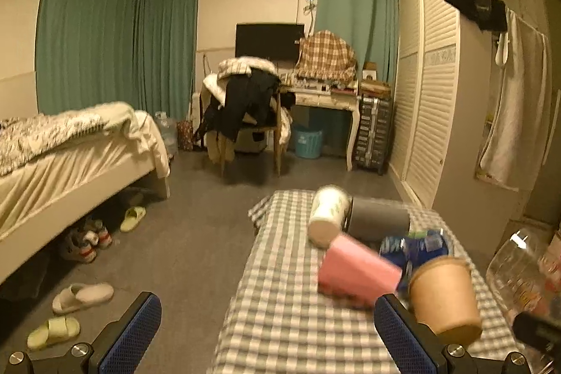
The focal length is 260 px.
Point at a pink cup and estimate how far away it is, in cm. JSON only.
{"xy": [357, 274], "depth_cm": 28.8}
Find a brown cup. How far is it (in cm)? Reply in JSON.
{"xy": [446, 295], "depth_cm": 21.8}
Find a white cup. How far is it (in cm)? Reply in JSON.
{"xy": [327, 215], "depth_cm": 38.9}
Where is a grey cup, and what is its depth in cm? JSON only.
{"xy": [378, 219], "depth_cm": 38.3}
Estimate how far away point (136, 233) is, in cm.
131.0
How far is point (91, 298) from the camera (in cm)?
84.7
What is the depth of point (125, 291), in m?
0.945
